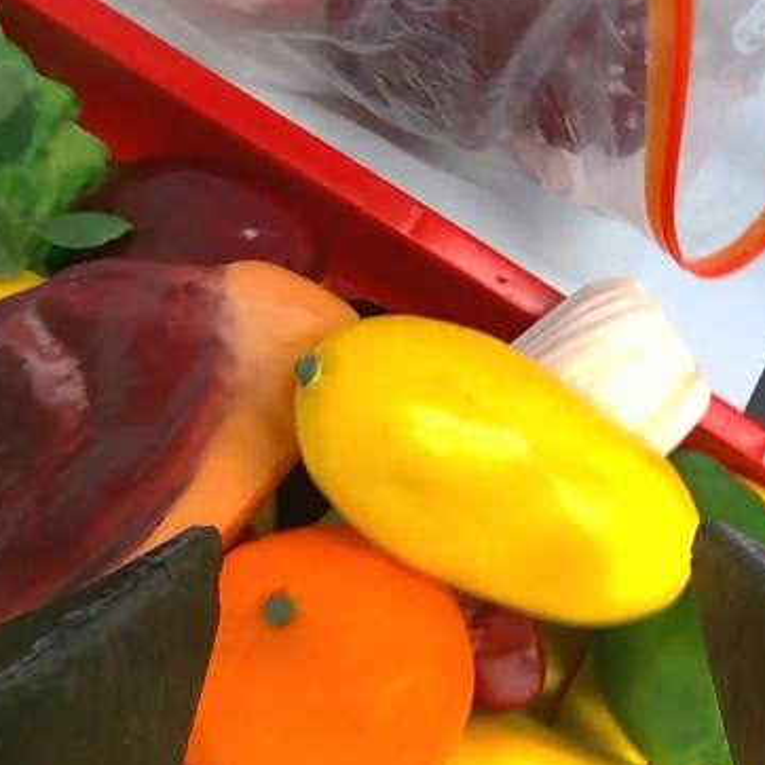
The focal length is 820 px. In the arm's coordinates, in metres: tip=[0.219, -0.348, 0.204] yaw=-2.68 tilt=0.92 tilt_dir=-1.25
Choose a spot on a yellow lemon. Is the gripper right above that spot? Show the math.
Yellow lemon: pixel (491, 461)
Going straight down, the gripper lands at: (441, 521)
Error right in the picture ≈ 0.010 m
Error up in the picture ≈ 0.012 m
Picture right, in the arm's axes = (cos(yaw), sin(yaw)) = (cos(-2.68), sin(-2.68)) = (-0.895, -0.445)
Picture up, in the arm's axes = (-sin(yaw), cos(yaw)) = (0.445, -0.895)
Move = error right · picture right + error up · picture up = 0.010 · (-0.895, -0.445) + 0.012 · (0.445, -0.895) = (-0.004, -0.015) m
New position = tip + move = (0.219, -0.348) + (-0.004, -0.015) = (0.215, -0.363) m
Distance to move = √((-0.004)² + (-0.015)²) = 0.016 m
Lined up (within 0.02 m)? 0.016 < 0.02, so yes
